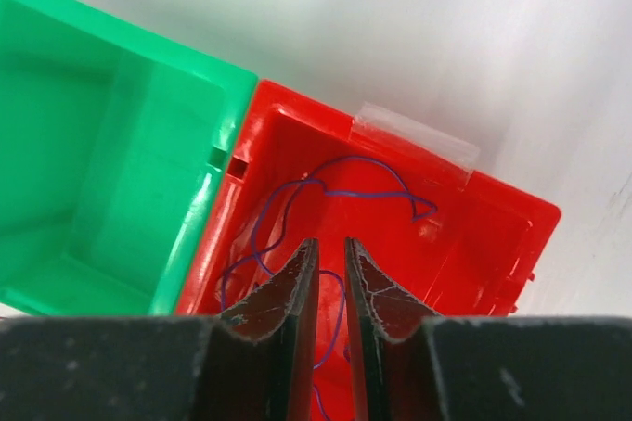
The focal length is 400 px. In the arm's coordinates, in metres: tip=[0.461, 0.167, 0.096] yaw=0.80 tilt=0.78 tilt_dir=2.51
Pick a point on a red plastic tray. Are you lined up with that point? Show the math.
Red plastic tray: pixel (459, 256)
Spot straight below the gripper: (350, 213)
Gap right in the image ≈ 0.060 m
Gap up in the image ≈ -0.022 m
Image right, in the arm's axes = (cos(yaw), sin(yaw)) = (cos(0.80), sin(0.80)) = (0.697, 0.717)
Image up, in the arm's axes = (-sin(yaw), cos(yaw)) = (-0.717, 0.697)
Move = gap right * image right + gap up * image up = 0.060 * (0.697, 0.717) + (-0.022) * (-0.717, 0.697) = (0.058, 0.028) m
New position = tip + move = (0.461, 0.167) + (0.058, 0.028) = (0.519, 0.195) m
Length of the move = sqrt(0.058^2 + 0.028^2) = 0.064 m
Lined up (within 0.02 m)? 0.064 >= 0.02, so no
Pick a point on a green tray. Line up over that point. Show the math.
Green tray: pixel (99, 112)
Spot straight below the gripper: (350, 213)
Gap right in the image ≈ -0.146 m
Gap up in the image ≈ 0.058 m
Image right, in the arm's axes = (cos(yaw), sin(yaw)) = (cos(0.80), sin(0.80)) = (0.697, 0.717)
Image up, in the arm's axes = (-sin(yaw), cos(yaw)) = (-0.717, 0.697)
Move = gap right * image right + gap up * image up = -0.146 * (0.697, 0.717) + 0.058 * (-0.717, 0.697) = (-0.143, -0.064) m
New position = tip + move = (0.461, 0.167) + (-0.143, -0.064) = (0.318, 0.103) m
Length of the move = sqrt((-0.143)^2 + (-0.064)^2) = 0.157 m
Lined up before the move (within 0.02 m)? 0.157 >= 0.02, so no
